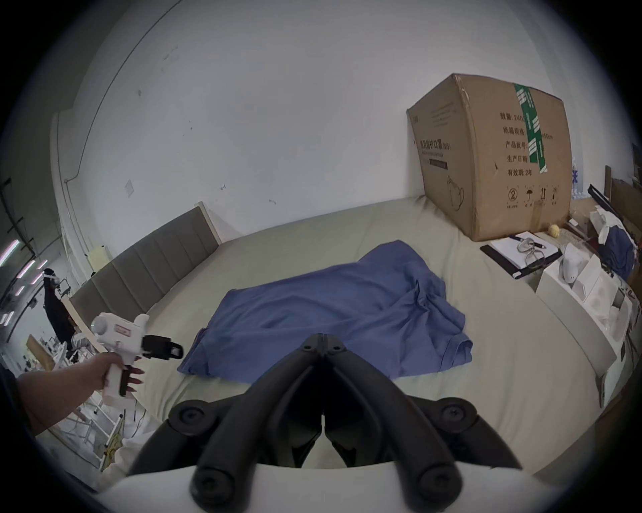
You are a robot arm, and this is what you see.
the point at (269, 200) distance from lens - 1.177 m
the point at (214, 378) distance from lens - 0.319 m
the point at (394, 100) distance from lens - 0.735 m
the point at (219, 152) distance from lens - 1.042 m
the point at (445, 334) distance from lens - 0.263 m
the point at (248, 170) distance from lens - 1.088 m
